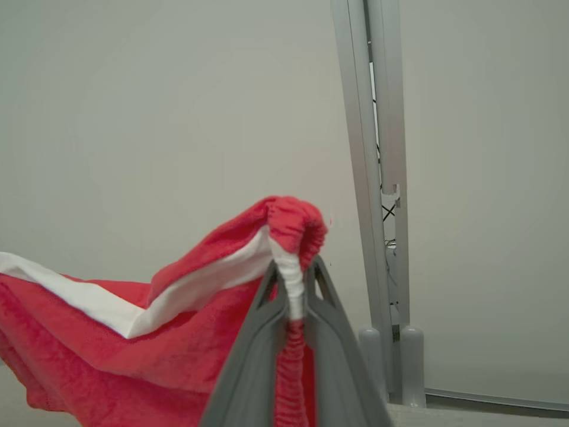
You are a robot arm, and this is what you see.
Prompt: I'm wondering how far the spot at pixel <568, 286> is from the spot at pixel <162, 66>. Answer in centimetres.
Response: 60.4

Prompt: Is the spot at pixel <568, 286> less than 20 cm out from the lens?
Response: no

Prompt: How far is the spot at pixel <153, 100> to the spot at pixel <485, 35>? Answer in centimetres.
Response: 42.2

Prompt: Work out how far the spot at pixel <137, 213> is from the camera's viewpoint. Answer in centimetres.
Response: 55.0

Prompt: Which sits closer to the camera, the spot at pixel <486, 159> or the spot at pixel <153, 100>, in this frame?
Response: spot at pixel <486, 159>

Prompt: Could you estimate how far the spot at pixel <530, 237> is from the camera? Answer in centimetres.
Response: 34.0

Prompt: Please report the distance between the lens and the spot at pixel <485, 35>. Answer in centimetres.
Response: 29.6

Prompt: What depth would a depth sensor at the camera report for the spot at pixel <162, 66>? Answer in centimetres.
Response: 41.5

